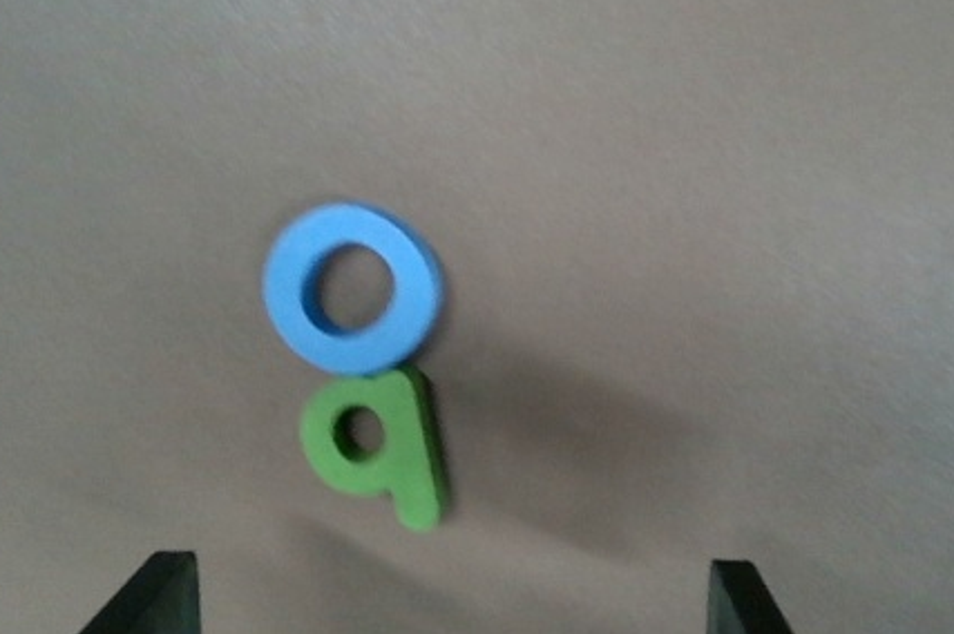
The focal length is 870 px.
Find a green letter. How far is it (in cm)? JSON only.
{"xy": [380, 443], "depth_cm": 17.6}
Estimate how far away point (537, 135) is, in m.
0.166
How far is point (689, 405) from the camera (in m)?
0.171
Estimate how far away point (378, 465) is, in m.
0.170
